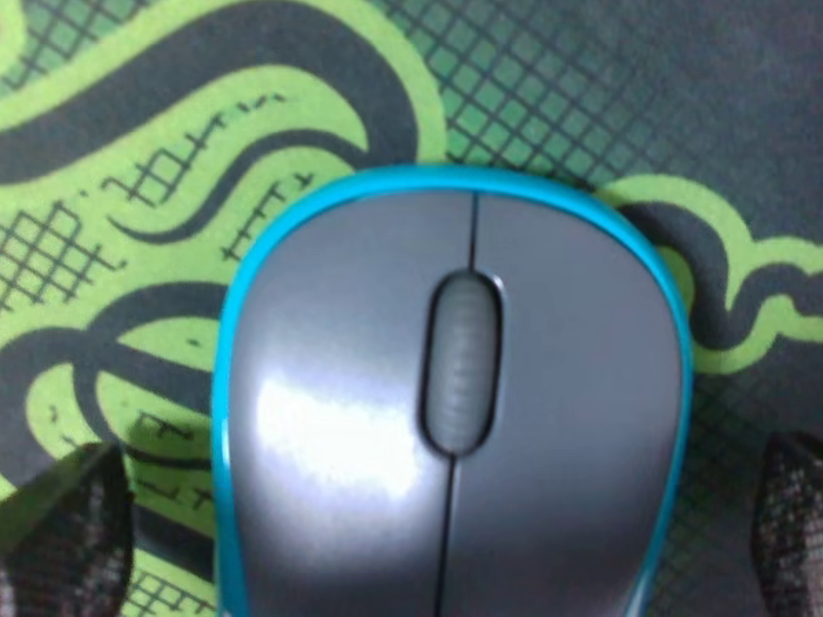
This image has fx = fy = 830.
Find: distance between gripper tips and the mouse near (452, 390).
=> Distance is 0.032m.
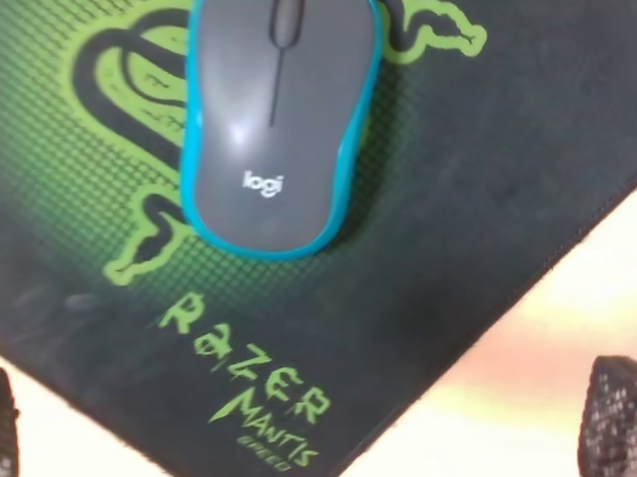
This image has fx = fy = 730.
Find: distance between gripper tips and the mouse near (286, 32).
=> Distance is 0.130m.
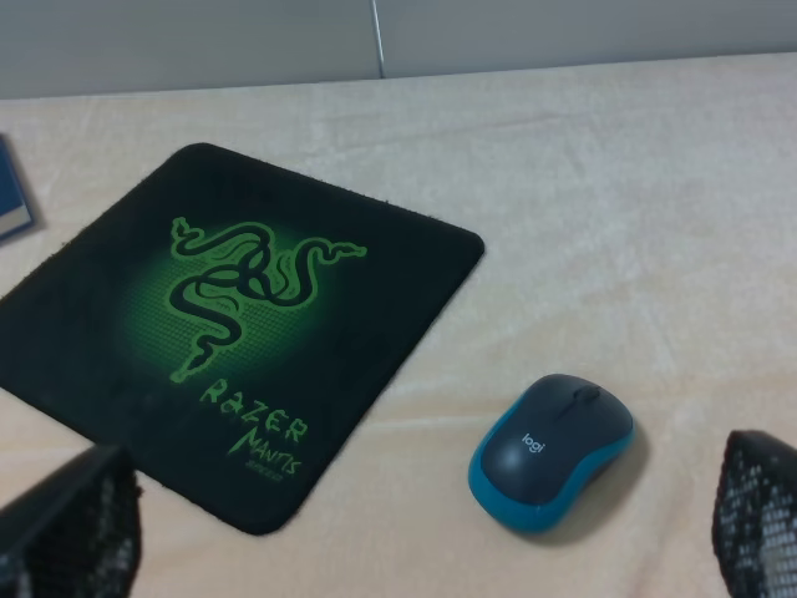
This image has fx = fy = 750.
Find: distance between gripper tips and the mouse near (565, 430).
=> Distance is 0.269m.
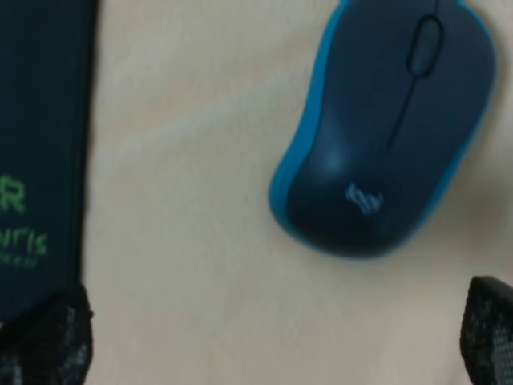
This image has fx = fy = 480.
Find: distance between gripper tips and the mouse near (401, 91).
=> Distance is 0.077m.
